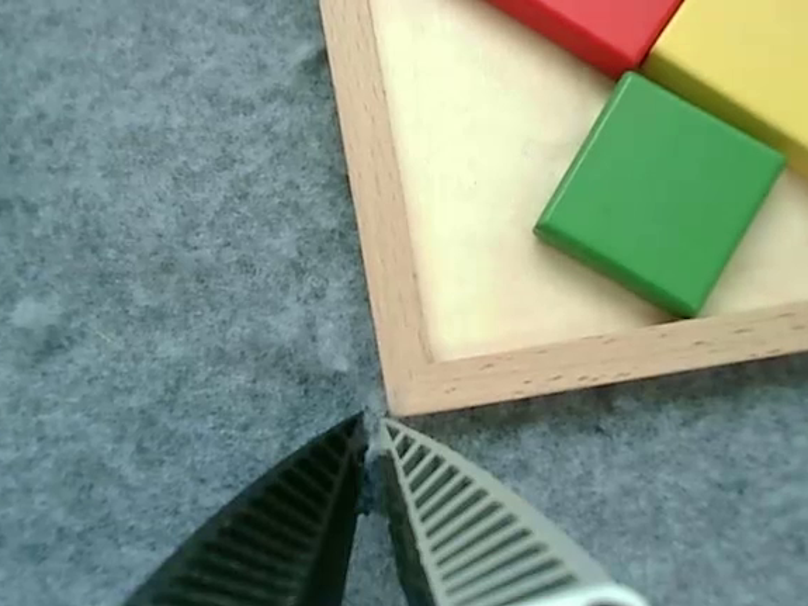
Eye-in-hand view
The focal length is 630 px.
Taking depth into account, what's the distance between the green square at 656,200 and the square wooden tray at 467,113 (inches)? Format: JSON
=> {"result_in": 1.6}
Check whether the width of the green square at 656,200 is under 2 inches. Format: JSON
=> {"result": true}
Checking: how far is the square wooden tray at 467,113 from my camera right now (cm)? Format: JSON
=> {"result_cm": 13.1}
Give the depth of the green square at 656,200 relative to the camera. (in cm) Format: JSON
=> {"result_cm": 11.8}
